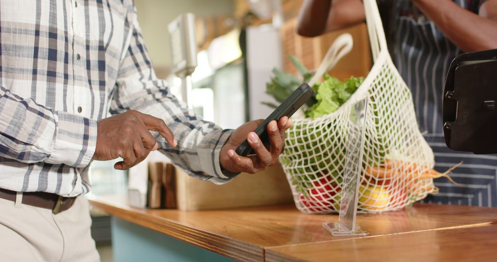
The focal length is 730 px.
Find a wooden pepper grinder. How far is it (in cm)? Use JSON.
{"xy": [155, 185], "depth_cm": 170.5}
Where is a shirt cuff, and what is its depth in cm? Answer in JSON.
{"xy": [73, 140], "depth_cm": 110.3}
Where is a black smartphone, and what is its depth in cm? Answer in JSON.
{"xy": [278, 114], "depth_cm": 115.8}
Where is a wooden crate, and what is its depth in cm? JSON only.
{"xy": [234, 191], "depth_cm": 162.7}
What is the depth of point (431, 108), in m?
1.635
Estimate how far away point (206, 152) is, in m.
1.331
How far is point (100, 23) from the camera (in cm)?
134.3
